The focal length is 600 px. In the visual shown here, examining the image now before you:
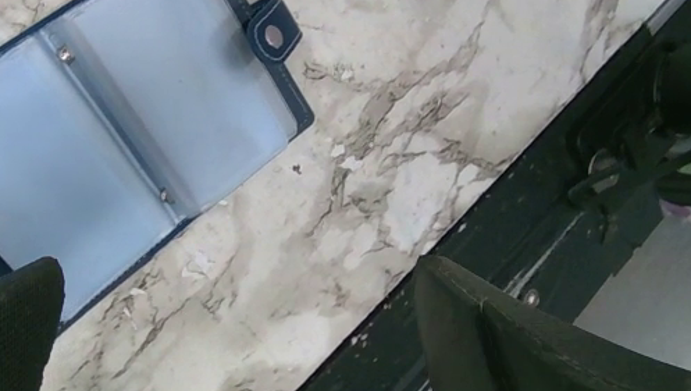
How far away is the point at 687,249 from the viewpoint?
1.623 feet

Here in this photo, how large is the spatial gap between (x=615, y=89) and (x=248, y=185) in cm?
26.6

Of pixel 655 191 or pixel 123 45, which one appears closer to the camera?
pixel 123 45

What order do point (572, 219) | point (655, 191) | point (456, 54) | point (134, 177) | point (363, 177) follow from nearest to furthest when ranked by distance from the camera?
point (134, 177), point (363, 177), point (456, 54), point (572, 219), point (655, 191)

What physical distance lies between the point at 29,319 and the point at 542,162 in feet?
1.105

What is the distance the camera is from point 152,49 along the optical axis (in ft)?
0.781

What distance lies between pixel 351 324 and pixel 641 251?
25.1cm

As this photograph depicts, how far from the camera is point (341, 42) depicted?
0.984ft

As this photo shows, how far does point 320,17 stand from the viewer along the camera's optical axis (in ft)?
0.957

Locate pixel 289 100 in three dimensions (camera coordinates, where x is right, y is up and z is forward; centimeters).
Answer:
(-2.6, 4.4, 28.0)

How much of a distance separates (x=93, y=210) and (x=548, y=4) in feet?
0.963

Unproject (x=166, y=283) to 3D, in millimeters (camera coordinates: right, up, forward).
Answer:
(-80, -39, 262)

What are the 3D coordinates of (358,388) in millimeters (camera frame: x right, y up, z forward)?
(6, -106, 333)

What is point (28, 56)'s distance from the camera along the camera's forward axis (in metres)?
0.216

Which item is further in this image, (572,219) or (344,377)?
(572,219)

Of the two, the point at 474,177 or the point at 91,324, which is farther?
the point at 474,177

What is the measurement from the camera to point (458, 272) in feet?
0.435

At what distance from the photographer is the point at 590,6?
40.3 centimetres

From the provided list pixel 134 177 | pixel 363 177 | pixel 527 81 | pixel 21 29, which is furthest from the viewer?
pixel 527 81

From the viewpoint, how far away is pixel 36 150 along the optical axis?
0.718ft

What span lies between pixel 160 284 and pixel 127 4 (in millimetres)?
120

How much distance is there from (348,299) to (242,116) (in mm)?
116

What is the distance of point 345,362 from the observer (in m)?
0.326
